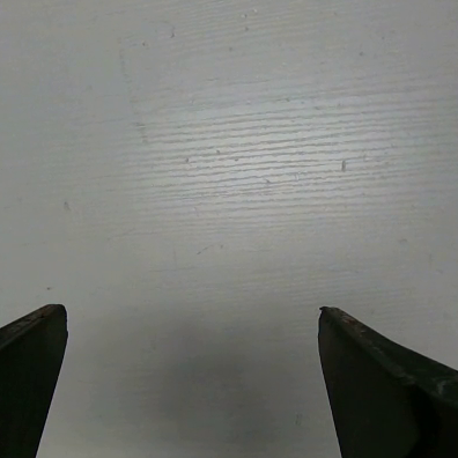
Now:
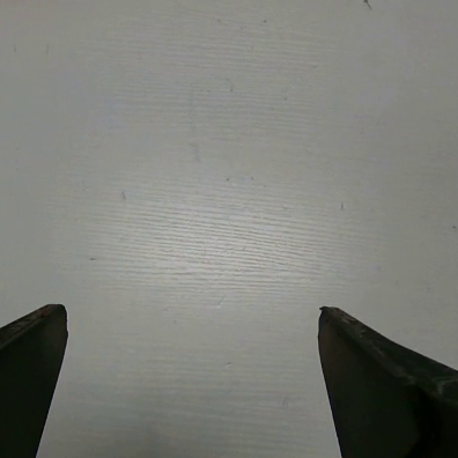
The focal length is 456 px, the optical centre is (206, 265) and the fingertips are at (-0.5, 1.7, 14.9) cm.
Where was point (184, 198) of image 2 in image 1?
[138, 195]
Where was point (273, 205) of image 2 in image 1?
[250, 182]
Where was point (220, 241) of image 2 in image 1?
[191, 241]
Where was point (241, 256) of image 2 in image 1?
[220, 254]
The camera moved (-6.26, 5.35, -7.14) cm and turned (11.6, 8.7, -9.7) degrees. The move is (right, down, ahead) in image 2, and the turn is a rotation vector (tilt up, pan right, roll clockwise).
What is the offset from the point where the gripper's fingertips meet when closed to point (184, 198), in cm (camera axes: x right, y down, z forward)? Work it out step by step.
Match in image 1: (138, 195)
Lens distortion: small
With the camera's turn undone = (138, 195) rotated by (-11.6, -8.7, 9.7) degrees = (72, 270)
Disparity in x = 72 - 184 = -112 px
Pixels from centre = 72 - 206 = -134 px
Depth = (focal length * move right - pixels from centre * move ahead) / disparity = (456 * (-6.26) - (-134) * (-7.14)) / (-112) = (-2854.56 - 956.76) / (-112) = -3811.32 / (-112) = 34.0 cm
Right of the camera = (x - centre x) * depth / focal length = (184 - 206) * 34.0 / 456 = -1.6 cm
Down from the camera = (y - centre y) * depth / focal length = (198 - 265) * 34.0 / 456 = -5.0 cm
From the fingertips = (right, down, depth) - fingertips = (-1.6, -5.0, 34.0) - (-0.5, 1.7, 14.9) = (-1.1, -6.7, 19.1) cm
Between the fingers? no
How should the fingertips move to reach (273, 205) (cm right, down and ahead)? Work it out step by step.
Match in image 1: (250, 182)
Lens distortion: small
With the camera's turn undone = (250, 182) rotated by (-11.6, -8.7, 9.7) degrees = (186, 278)
Disparity in x = 186 - 273 = -87 px
Pixels from centre = 186 - 206 = -20 px
Depth = (focal length * move right - pixels from centre * move ahead) / disparity = (456 * (-6.26) - (-20) * (-7.14)) / (-87) = (-2854.56 - 142.8) / (-87) = -2997.36 / (-87) = 34.5 cm
Right of the camera = (x - centre x) * depth / focal length = (273 - 206) * 34.5 / 456 = 5.1 cm
Down from the camera = (y - centre y) * depth / focal length = (205 - 265) * 34.5 / 456 = -4.5 cm
From the fingertips = (right, down, depth) - fingertips = (5.1, -4.5, 34.5) - (-0.5, 1.7, 14.9) = (5.6, -6.2, 19.6) cm
Between the fingers? no
